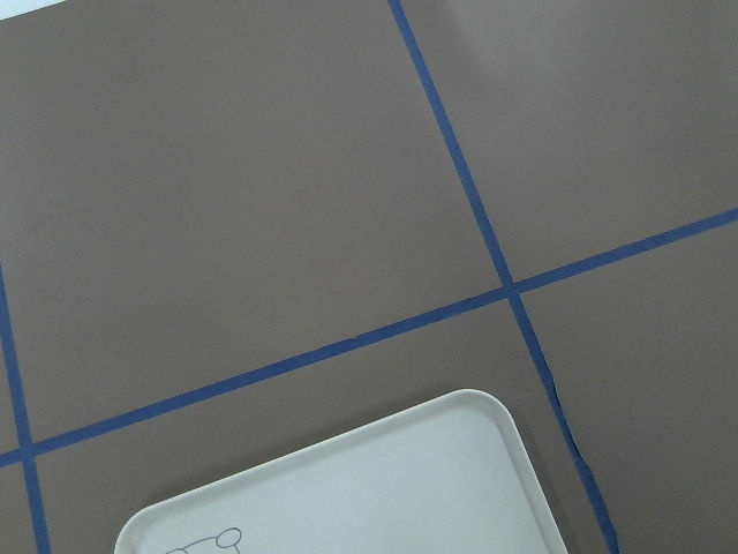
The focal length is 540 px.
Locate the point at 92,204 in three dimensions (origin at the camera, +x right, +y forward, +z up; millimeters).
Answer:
(-239, 463, 65)

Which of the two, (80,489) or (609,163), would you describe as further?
(609,163)

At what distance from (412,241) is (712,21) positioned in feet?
1.15

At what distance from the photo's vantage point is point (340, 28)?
498 millimetres

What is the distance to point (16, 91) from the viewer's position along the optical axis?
1.613 ft

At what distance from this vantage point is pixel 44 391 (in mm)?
426

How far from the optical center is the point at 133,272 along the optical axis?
1.469ft

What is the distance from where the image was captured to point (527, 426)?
41.0 centimetres

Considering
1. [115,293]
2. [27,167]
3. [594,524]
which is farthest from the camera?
[27,167]

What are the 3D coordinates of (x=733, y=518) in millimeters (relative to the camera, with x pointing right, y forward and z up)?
(268, 391, -175)

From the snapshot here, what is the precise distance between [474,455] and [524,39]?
1.205 ft

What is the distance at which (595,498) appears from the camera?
397mm

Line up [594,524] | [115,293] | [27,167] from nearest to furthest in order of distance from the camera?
[594,524]
[115,293]
[27,167]

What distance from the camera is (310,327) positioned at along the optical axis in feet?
1.42

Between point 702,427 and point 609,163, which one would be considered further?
point 609,163

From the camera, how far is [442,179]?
0.46 m

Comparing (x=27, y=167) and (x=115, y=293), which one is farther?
(x=27, y=167)

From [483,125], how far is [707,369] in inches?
10.56

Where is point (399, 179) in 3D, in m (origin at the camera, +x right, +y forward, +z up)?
(0.026, 0.461, 0.087)

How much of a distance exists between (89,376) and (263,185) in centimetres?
21.0

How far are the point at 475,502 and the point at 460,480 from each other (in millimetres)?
19

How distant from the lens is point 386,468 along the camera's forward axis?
1.327ft

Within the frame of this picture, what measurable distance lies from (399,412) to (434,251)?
13.4cm
